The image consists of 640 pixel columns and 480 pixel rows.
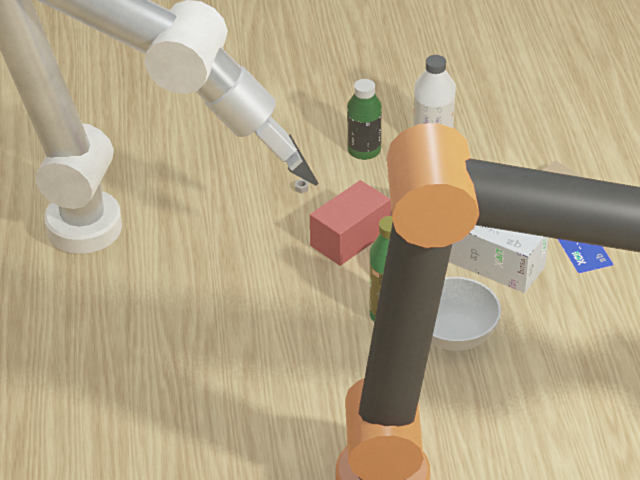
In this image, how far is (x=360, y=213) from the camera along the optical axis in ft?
7.786

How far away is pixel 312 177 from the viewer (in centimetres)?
222.4

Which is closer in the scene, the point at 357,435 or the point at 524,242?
the point at 357,435

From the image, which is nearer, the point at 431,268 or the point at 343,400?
the point at 431,268

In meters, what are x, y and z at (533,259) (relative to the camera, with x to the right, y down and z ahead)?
(0.290, 0.026, 2.317)

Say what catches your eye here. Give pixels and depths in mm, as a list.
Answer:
- box (348, 222): 2360 mm
- card (586, 256): 2391 mm

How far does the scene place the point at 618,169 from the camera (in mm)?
2527

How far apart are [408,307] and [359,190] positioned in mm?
586

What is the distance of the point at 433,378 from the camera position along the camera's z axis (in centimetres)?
222.9

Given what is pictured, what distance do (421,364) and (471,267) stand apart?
0.473 meters

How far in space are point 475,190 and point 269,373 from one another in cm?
59.4

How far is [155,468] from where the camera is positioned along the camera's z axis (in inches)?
83.69

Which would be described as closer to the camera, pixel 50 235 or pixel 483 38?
pixel 50 235

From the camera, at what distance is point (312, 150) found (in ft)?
8.430

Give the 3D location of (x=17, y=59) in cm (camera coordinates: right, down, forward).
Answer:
(-39.3, -23.4, 221.6)

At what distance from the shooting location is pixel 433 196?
5.622 feet

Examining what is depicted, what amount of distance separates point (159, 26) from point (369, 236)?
1.526ft

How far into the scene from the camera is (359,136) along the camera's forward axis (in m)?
2.522
